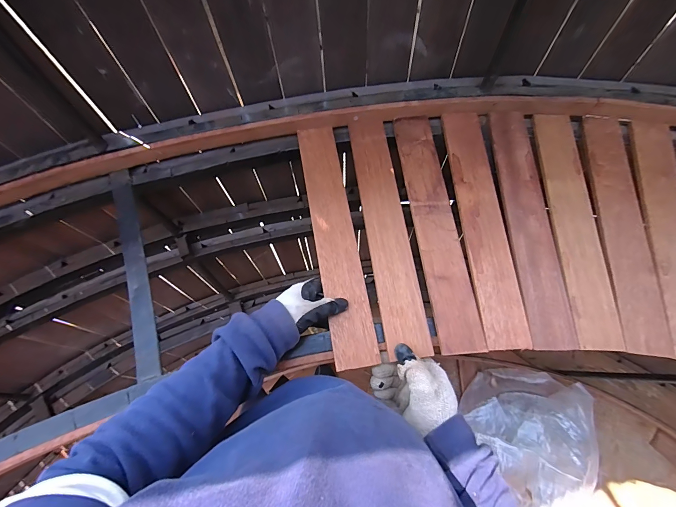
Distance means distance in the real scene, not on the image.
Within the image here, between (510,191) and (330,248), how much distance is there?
1.046ft

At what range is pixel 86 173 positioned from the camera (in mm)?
549

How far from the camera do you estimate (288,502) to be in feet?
0.63

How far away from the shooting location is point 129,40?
0.45 m

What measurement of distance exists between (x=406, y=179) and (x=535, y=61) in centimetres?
31.6

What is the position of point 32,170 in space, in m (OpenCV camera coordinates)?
(-0.506, -0.138, 0.526)

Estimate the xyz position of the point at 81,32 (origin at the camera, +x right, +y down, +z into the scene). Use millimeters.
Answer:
(-349, -300, 431)

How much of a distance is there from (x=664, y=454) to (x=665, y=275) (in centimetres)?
120.7

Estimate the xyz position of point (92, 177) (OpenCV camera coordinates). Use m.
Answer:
(-0.431, -0.134, 0.556)

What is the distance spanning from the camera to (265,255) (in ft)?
3.04

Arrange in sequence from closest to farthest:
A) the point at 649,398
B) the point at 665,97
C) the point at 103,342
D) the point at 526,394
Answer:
the point at 665,97 → the point at 103,342 → the point at 526,394 → the point at 649,398

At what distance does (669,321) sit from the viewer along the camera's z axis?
0.46 metres

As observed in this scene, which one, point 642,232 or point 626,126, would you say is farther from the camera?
point 626,126

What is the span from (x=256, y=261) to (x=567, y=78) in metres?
0.83

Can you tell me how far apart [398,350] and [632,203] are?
0.47 meters

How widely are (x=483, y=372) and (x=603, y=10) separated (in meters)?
1.12

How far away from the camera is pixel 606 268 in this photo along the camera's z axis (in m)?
0.49

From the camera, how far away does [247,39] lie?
1.613 feet

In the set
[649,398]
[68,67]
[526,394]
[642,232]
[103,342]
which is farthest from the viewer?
[649,398]

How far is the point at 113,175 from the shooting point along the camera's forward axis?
0.56 meters

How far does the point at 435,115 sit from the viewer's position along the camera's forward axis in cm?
58.6

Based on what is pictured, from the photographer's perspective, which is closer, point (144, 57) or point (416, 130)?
point (144, 57)

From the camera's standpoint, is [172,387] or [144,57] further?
[144,57]
